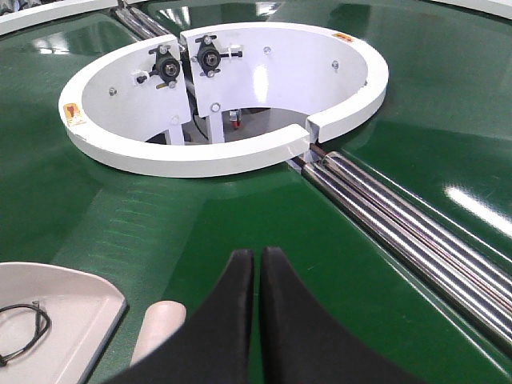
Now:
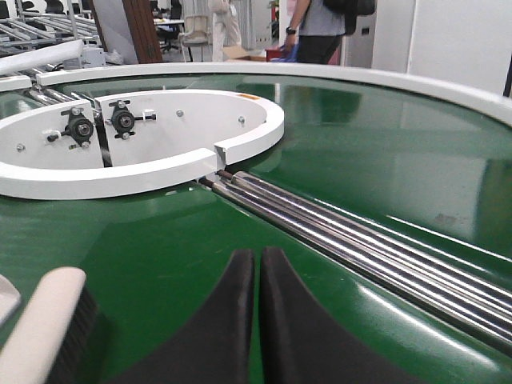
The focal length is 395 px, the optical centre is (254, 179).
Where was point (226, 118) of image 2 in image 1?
[318, 60]
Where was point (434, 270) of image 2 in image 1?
out of view
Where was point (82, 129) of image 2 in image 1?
[169, 69]
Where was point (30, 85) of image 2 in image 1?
[116, 3]
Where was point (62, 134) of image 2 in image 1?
[150, 74]
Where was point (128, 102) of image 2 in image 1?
[214, 37]
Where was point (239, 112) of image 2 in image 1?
[333, 56]
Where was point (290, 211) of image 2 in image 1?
[389, 218]
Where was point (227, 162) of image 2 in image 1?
[320, 138]
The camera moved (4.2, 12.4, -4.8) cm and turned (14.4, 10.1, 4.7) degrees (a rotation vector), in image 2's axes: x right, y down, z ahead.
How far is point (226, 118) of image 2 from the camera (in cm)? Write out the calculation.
Same point in image 1: (318, 60)
Lens distortion: small
Without the rotation = (318, 60) rotated by (-14.4, -10.1, -4.7) degrees = (241, 162)
Parallax in y = 162 - 118 = 44 px
Pixels from centre = 162 - 179 = -17 px
Depth = (focal length · move down - pixels from centre · move ahead) / parallax = (395 · 12.4 - (-17) · (-4.8)) / 44 = (4898 - 81.6) / 44 = 4816.4 / 44 = 109.5 cm
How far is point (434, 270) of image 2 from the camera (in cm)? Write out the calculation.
Same point in image 1: out of view, so can't triangulate
Depth by eye ≈ 43.0 cm
